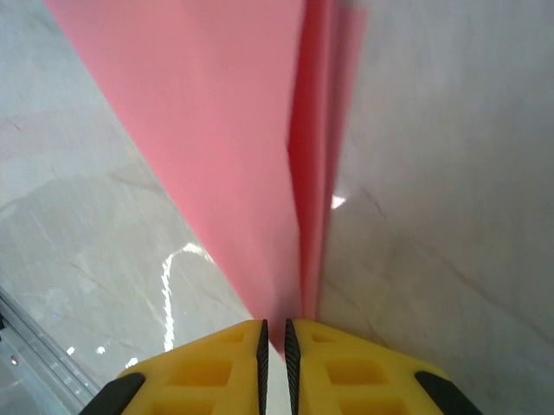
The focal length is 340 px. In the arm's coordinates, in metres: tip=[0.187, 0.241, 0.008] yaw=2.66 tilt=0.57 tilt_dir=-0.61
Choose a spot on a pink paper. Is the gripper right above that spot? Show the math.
Pink paper: at (199, 77)
Going straight down, the gripper lands at: (278, 336)
Gap right in the image ≈ -0.019 m
Gap up in the image ≈ 0.066 m
Image right, in the arm's axes = (cos(yaw), sin(yaw)) = (cos(2.66), sin(2.66)) = (-0.886, 0.463)
Image up, in the arm's axes = (-sin(yaw), cos(yaw)) = (-0.463, -0.886)
Move = gap right * image right + gap up * image up = -0.019 * (-0.886, 0.463) + 0.066 * (-0.463, -0.886) = (-0.014, -0.067) m
Target = tip + move = (0.187, 0.241) + (-0.014, -0.067) = (0.173, 0.174) m
Distance to move = sqrt((-0.014)^2 + (-0.067)^2) = 0.068 m
Lined up (within 0.02 m)? 0.068 >= 0.02, so no
